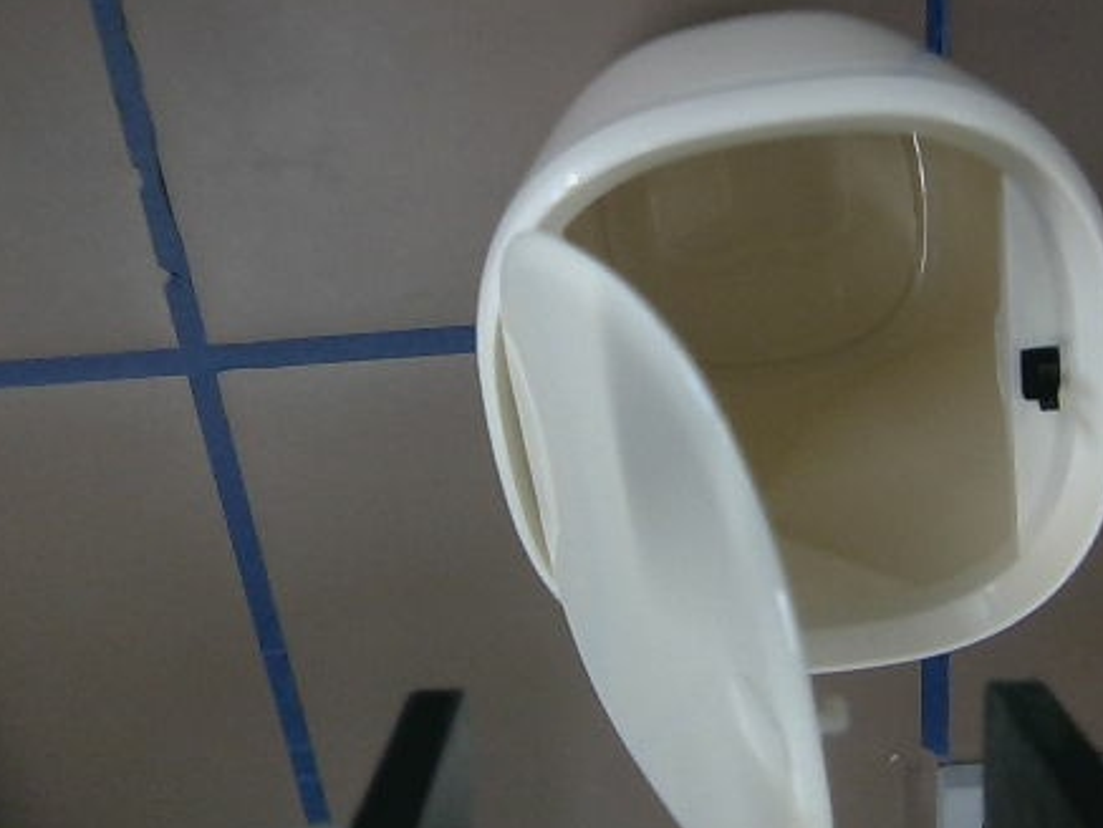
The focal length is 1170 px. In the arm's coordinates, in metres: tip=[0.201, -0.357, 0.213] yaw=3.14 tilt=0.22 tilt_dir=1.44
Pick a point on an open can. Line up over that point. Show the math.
Open can: pixel (882, 387)
Where the gripper would land: (715, 603)
Error right in the picture ≈ 0.054 m
Error up in the picture ≈ -0.026 m (as if seen from straight overhead; perspective puts the point's pixel above the landing spot)
Picture right, in the arm's axes = (cos(yaw), sin(yaw)) = (cos(3.14), sin(3.14)) = (-1.000, 0.002)
Picture up, in the arm's axes = (-sin(yaw), cos(yaw)) = (-0.002, -1.000)
Move = error right · picture right + error up · picture up = 0.054 · (-1.000, 0.002) + (-0.026) · (-0.002, -1.000) = (-0.054, 0.026) m
Goal = tip + move = (0.201, -0.357) + (-0.054, 0.026) = (0.147, -0.331) m
Length of the move = √((-0.054)² + 0.026²) = 0.060 m
Lined up already (within 0.02 m)? 0.060 ≥ 0.02, so no
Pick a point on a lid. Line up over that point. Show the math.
Lid: pixel (672, 591)
Where the gripper would land: (715, 603)
Error right in the picture ≈ -0.007 m
Error up in the picture ≈ -0.005 m
Picture right, in the arm's axes = (cos(yaw), sin(yaw)) = (cos(3.14), sin(3.14)) = (-1.000, 0.002)
Picture up, in the arm's axes = (-sin(yaw), cos(yaw)) = (-0.002, -1.000)
Move = error right · picture right + error up · picture up = -0.007 · (-1.000, 0.002) + (-0.005) · (-0.002, -1.000) = (0.007, 0.005) m
Goal = tip + move = (0.201, -0.357) + (0.007, 0.005) = (0.208, -0.352) m
Length of the move = √(0.007² + 0.005²) = 0.009 m
Lined up already (within 0.02 m)? 0.009 < 0.02, so yes
